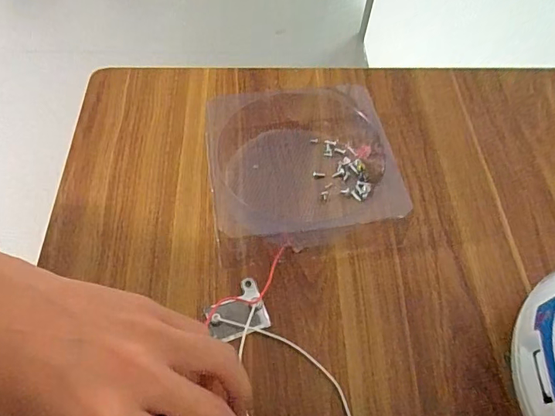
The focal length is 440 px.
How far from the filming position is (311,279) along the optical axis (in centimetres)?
38.0

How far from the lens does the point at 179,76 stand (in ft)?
1.649

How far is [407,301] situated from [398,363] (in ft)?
0.172

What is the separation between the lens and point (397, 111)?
479 millimetres

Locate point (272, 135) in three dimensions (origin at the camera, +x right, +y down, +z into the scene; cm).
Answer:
(-0.5, -7.7, 46.4)

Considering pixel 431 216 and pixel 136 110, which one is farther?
pixel 136 110

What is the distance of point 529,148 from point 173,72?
0.401m

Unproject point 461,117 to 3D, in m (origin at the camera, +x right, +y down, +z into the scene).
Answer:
(0.200, -0.099, 0.477)

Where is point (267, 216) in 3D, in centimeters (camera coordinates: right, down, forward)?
(-0.9, 0.8, 40.7)

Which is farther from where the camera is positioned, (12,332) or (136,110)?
(136,110)

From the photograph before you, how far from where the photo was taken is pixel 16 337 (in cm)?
20.4

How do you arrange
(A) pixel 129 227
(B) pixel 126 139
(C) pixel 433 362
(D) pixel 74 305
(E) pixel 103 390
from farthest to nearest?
(B) pixel 126 139, (A) pixel 129 227, (C) pixel 433 362, (D) pixel 74 305, (E) pixel 103 390

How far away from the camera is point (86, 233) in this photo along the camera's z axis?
39.9 cm

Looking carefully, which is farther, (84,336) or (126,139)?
(126,139)

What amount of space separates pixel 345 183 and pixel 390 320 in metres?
0.136

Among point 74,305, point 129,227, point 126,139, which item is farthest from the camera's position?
point 126,139

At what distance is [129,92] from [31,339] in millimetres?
349

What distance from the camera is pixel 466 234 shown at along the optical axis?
1.344 ft

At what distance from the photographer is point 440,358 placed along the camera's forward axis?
0.351 metres

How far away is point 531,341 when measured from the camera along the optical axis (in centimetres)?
29.6

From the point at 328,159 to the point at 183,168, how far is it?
146 mm

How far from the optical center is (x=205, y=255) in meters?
0.388

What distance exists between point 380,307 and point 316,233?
84 millimetres
